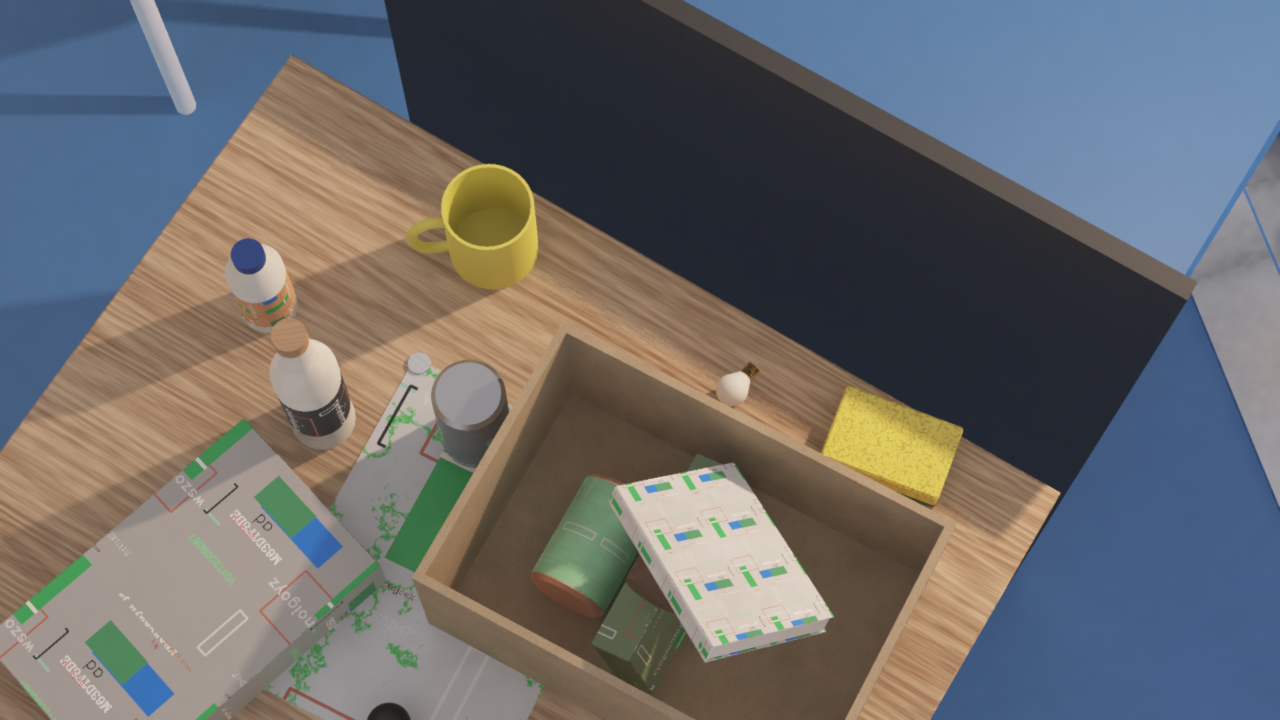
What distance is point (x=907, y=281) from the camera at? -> Approximately 236 cm
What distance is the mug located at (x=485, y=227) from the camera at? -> Approximately 225 cm
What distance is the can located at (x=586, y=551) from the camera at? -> Approximately 207 cm
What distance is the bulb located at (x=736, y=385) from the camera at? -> Approximately 217 cm
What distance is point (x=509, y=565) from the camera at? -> Approximately 214 cm
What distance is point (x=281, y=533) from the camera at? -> Approximately 209 cm
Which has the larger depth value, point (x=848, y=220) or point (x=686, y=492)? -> Point (x=848, y=220)
